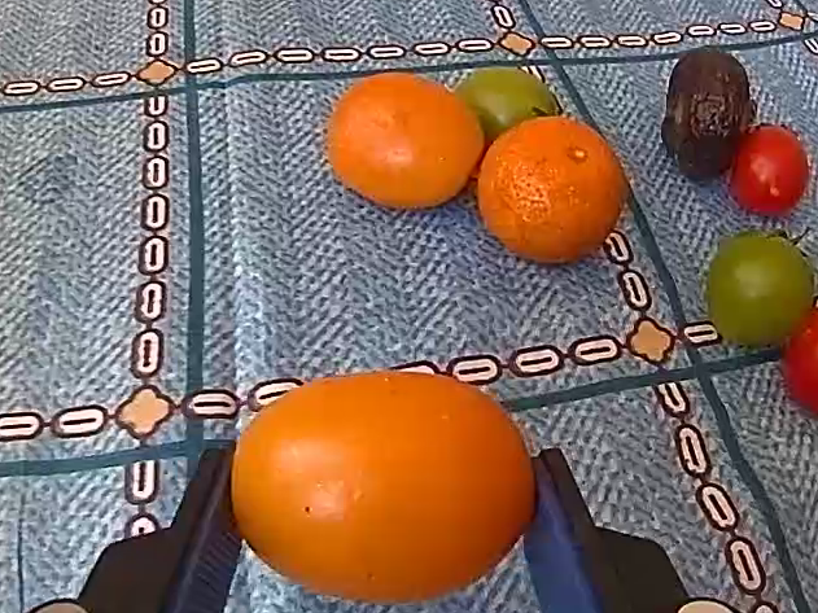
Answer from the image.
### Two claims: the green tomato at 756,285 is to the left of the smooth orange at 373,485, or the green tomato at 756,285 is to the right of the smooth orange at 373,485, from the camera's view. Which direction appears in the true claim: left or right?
right

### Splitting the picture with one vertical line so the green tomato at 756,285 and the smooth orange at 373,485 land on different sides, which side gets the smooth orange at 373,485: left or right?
left

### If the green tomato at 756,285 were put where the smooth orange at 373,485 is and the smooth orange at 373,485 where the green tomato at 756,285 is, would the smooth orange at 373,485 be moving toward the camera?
no

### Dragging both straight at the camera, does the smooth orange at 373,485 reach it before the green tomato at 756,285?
yes

